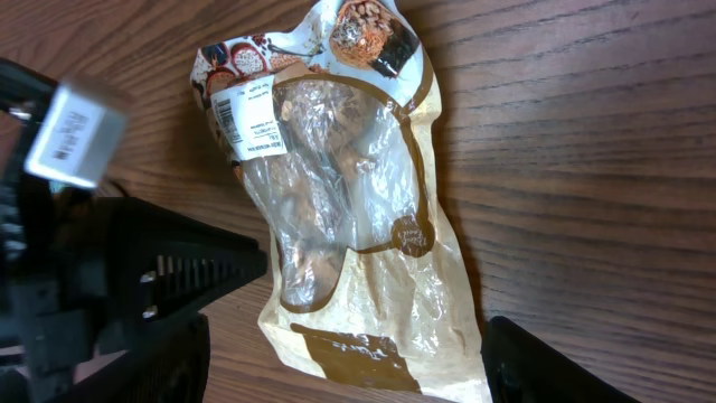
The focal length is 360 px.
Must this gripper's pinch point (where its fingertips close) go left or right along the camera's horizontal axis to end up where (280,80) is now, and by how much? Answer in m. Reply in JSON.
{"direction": "left", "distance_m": 0.035}

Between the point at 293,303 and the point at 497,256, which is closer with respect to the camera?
the point at 497,256

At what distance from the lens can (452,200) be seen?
180 mm

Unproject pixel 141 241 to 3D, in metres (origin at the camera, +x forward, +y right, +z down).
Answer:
(0.167, -0.098, 0.019)

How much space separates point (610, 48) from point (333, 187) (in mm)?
125

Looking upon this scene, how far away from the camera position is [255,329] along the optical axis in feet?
0.952

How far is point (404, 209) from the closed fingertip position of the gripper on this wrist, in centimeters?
8.5

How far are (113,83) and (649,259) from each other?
0.371m

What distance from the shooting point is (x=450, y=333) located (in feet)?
0.594

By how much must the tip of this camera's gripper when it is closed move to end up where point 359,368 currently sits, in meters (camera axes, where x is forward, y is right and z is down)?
(0.125, 0.003, 0.068)

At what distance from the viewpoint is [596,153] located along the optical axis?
0.473 feet

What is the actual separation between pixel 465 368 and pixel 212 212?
0.205 m

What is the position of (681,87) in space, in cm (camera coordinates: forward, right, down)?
(12.6, 11.5, -3.9)

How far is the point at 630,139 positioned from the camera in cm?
13.8

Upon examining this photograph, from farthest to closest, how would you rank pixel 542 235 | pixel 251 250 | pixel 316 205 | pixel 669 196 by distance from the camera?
pixel 251 250 → pixel 316 205 → pixel 542 235 → pixel 669 196

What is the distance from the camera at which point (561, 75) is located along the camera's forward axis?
0.142 m

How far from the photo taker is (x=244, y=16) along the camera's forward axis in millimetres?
211

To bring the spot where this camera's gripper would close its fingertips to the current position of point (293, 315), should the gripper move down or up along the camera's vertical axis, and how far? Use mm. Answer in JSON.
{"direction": "down", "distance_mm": 33}

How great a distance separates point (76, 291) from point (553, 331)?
0.208m

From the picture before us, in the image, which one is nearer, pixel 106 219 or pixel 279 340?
pixel 106 219

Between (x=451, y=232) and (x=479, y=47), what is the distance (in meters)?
0.084

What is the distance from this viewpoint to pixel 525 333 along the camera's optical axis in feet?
0.266

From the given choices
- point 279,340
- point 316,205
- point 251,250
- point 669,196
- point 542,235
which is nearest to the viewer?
point 669,196

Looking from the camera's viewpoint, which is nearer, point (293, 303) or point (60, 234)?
point (60, 234)

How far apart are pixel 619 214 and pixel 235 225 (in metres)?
0.230

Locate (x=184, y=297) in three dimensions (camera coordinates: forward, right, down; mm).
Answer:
(194, -92, 52)

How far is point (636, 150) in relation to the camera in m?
0.138
